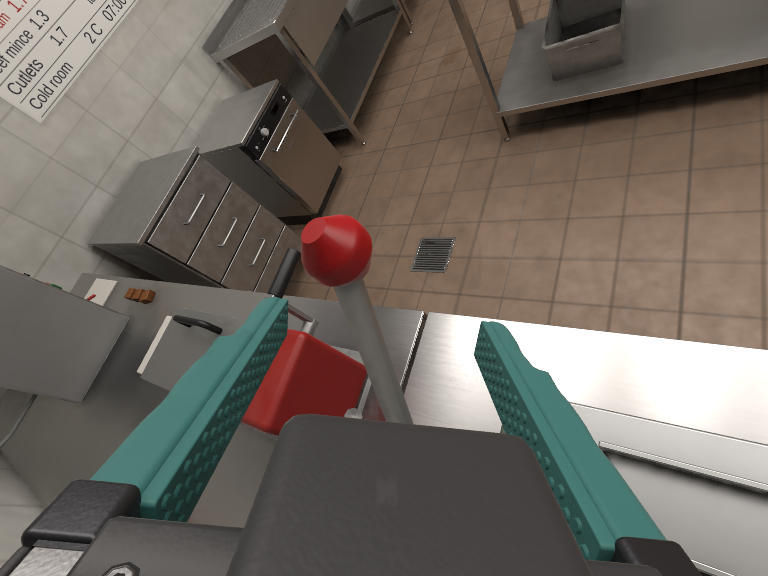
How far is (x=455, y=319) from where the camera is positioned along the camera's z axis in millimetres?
686

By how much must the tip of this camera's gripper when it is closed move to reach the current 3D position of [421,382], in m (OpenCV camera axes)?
(0.064, 0.143, 0.496)

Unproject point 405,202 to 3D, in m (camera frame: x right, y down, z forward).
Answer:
(0.123, -0.488, 2.236)

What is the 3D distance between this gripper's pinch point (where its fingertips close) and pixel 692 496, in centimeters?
46.1

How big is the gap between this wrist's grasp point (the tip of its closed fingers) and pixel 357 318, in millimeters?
40

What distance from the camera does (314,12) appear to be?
2.251m

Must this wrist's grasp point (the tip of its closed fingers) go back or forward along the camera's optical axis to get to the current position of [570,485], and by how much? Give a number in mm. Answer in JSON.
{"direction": "back", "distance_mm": 83}

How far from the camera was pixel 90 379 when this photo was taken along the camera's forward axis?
4.087 ft

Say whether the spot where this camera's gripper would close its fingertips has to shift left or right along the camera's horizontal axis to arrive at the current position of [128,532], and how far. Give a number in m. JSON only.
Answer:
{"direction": "left", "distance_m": 0.035}

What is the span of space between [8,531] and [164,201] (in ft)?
3.998

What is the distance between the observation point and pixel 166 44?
7.210ft

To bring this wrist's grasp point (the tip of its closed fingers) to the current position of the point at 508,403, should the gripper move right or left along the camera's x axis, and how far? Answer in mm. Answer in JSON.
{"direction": "right", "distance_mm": 40}

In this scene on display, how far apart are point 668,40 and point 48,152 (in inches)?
107.70

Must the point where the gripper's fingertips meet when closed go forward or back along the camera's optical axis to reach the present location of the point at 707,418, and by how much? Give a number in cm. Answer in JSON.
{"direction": "forward", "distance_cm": 28.8}

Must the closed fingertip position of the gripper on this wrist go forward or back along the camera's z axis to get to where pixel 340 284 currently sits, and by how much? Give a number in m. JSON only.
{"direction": "forward", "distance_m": 0.021}

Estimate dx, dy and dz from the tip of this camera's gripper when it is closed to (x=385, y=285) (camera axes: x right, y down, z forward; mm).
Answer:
(8, -30, 1858)

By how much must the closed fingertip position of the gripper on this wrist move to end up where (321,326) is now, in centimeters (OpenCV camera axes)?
(-13.5, 6.6, 67.9)

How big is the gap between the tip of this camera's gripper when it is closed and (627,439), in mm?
450

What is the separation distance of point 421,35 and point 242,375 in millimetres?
3509

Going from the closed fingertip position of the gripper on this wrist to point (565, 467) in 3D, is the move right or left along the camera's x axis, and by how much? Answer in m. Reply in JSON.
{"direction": "right", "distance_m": 0.042}
